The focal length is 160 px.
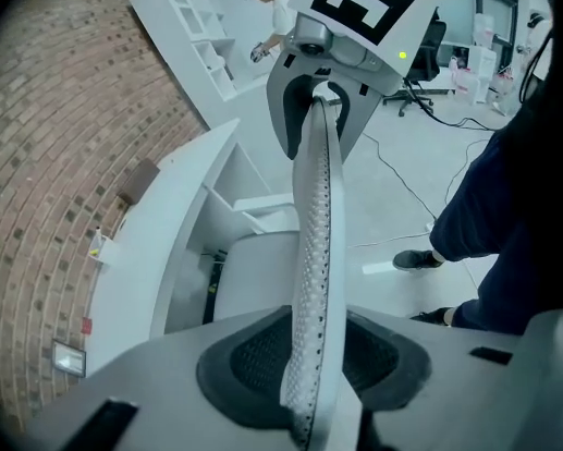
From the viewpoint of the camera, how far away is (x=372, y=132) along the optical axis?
4.347 ft

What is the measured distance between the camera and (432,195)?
2.605ft

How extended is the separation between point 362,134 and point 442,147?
2.498 ft

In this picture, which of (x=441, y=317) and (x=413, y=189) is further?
(x=413, y=189)

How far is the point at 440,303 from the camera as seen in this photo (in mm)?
528

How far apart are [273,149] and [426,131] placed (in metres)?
1.49

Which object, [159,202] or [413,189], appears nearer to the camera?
[159,202]

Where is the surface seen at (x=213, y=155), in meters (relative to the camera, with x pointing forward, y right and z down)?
(0.529, -0.234, -0.237)

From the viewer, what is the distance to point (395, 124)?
1270 millimetres

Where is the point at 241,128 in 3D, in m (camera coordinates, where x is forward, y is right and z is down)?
(1.224, -0.343, -0.783)

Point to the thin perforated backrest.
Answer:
(314, 279)

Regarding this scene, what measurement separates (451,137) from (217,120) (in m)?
2.09

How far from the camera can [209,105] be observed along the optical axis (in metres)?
1.06

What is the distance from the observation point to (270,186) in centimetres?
144.4

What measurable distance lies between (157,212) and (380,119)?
80.77 inches

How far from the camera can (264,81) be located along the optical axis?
3.339 ft

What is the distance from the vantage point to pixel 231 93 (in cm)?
112.1

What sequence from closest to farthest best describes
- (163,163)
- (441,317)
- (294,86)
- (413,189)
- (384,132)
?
(294,86)
(441,317)
(163,163)
(413,189)
(384,132)
